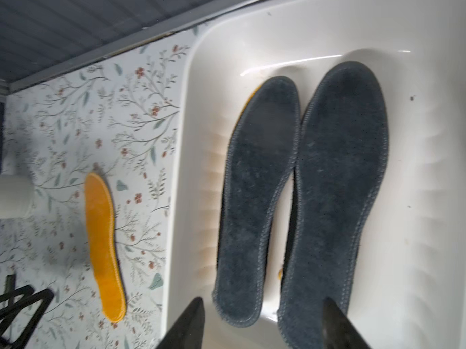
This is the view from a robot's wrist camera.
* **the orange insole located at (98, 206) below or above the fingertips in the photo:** Above
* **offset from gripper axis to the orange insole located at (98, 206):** Left 290mm and down 122mm
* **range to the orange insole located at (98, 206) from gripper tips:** 414mm
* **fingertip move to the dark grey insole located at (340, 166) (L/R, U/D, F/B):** Right 67mm, up 9mm and forward 126mm
